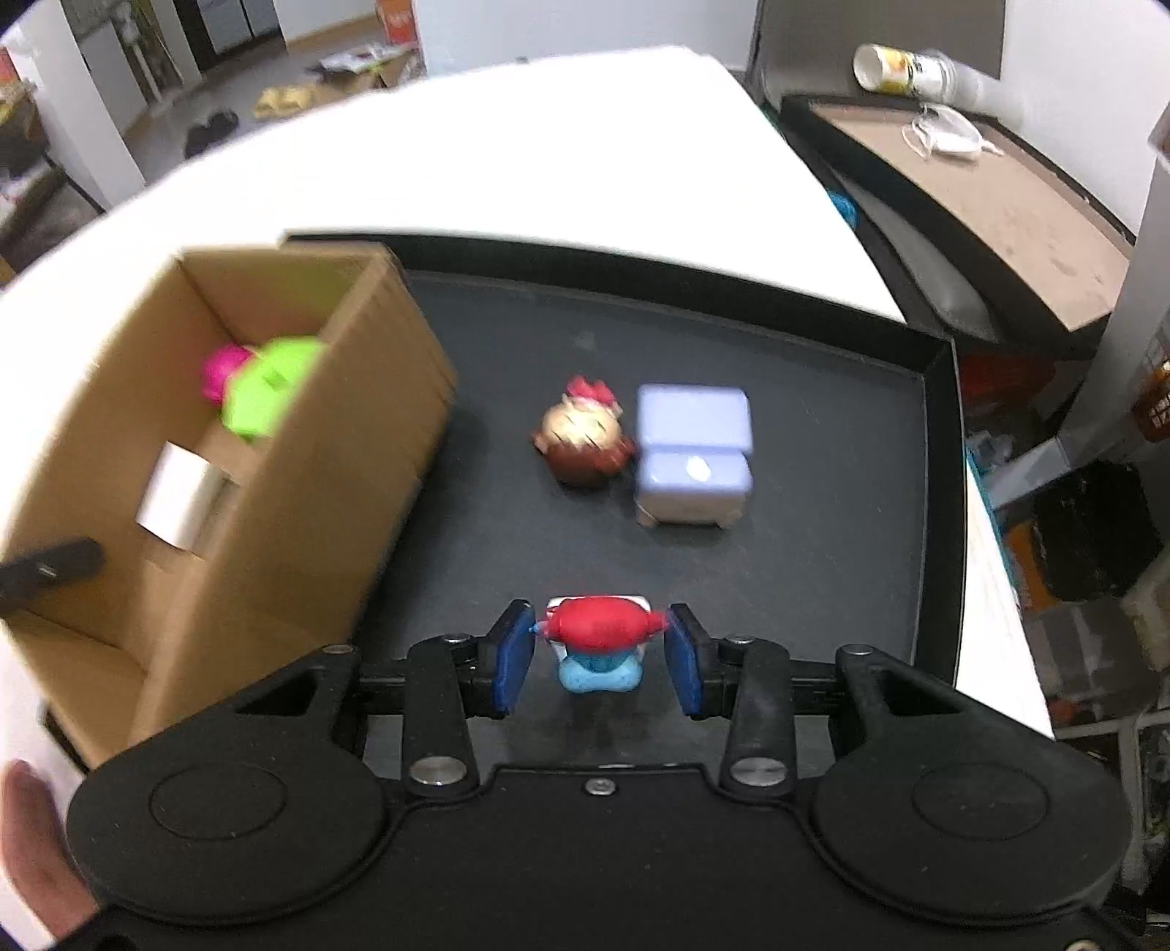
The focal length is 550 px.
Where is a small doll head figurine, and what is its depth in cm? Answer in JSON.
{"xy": [583, 444], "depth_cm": 20.9}
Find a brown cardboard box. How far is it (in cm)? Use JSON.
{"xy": [311, 573], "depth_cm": 15.0}
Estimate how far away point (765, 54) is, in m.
0.46
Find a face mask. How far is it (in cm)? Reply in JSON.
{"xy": [944, 130], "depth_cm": 41.5}
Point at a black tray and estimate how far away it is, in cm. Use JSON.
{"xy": [847, 546], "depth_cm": 21.7}
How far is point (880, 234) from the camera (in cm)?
34.4
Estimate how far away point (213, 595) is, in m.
0.12
